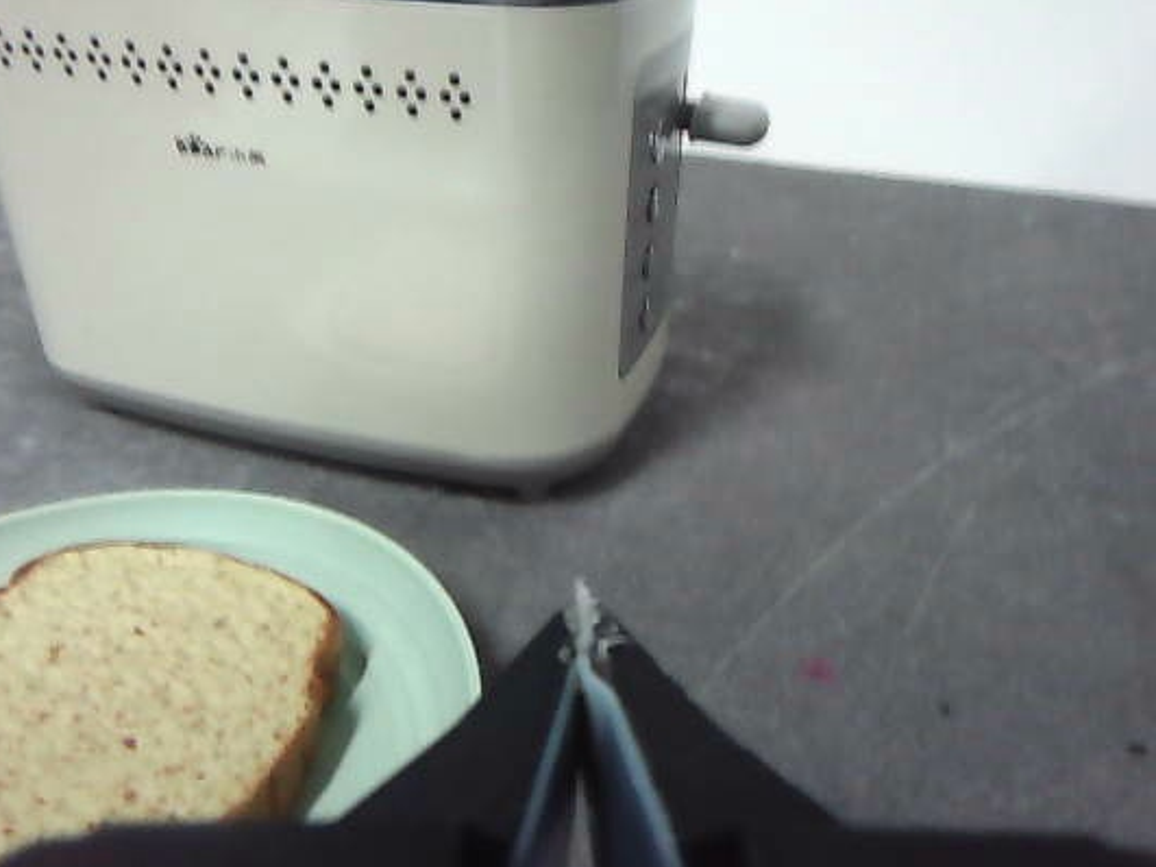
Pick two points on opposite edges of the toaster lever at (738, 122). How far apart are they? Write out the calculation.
Real size ≈ 3.1 cm
Edge pixels: (683, 114), (769, 127)
Size in the image = √((769 − 683)² + (127 − 114)²) = 87 px
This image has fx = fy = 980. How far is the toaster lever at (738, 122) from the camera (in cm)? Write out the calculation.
Distance = focal length × real size / size in the image = 980 × 3.1 / 87 = 34.9 cm
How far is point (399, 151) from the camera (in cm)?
29.4
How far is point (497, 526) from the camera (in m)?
0.354
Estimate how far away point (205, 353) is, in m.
0.358
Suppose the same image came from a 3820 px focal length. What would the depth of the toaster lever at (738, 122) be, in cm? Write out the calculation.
Distance = focal length × real size / size in the image = 3820 × 3.1 / 87 = 136.1 cm
